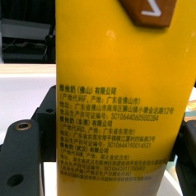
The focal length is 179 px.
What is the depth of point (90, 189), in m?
0.080
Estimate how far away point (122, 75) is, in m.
0.062
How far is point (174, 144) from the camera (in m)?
0.081
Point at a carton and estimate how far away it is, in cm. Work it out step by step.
Position in the image: (123, 100)
Edges: (56, 97), (189, 97)
Size in the image = 189 - 56 = 133 px
True size ≈ 5.0 cm
Depth = focal length × true size / size in the image = 179 × 5.0 / 133 = 6.7 cm
